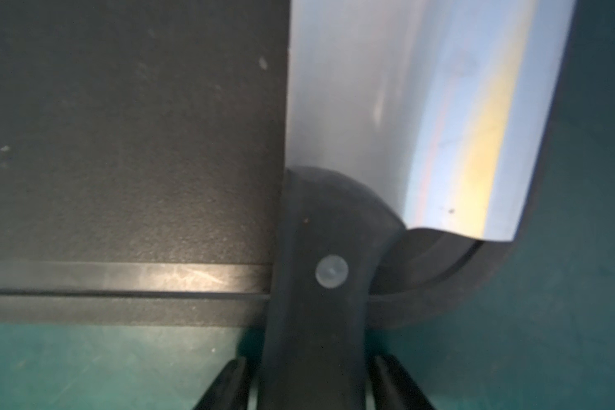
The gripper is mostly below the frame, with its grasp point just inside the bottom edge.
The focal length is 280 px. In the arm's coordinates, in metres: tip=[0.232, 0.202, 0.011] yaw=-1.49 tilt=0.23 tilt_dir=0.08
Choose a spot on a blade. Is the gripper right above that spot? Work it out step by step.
Blade: at (424, 68)
Spot straight below the gripper: (316, 389)
Error right in the image ≈ 0.025 m
Error up in the image ≈ 0.092 m
Image right, in the arm's axes = (cos(yaw), sin(yaw)) = (cos(-1.49), sin(-1.49)) = (0.081, -0.997)
Image up, in the arm's axes = (-sin(yaw), cos(yaw)) = (0.997, 0.081)
Move = error right * image right + error up * image up = 0.025 * (0.081, -0.997) + 0.092 * (0.997, 0.081) = (0.094, -0.017) m
Goal = tip + move = (0.232, 0.202) + (0.094, -0.017) = (0.326, 0.185) m
Distance to move = sqrt(0.094^2 + (-0.017)^2) = 0.096 m
Lined up (within 0.02 m)? 0.096 >= 0.02, so no
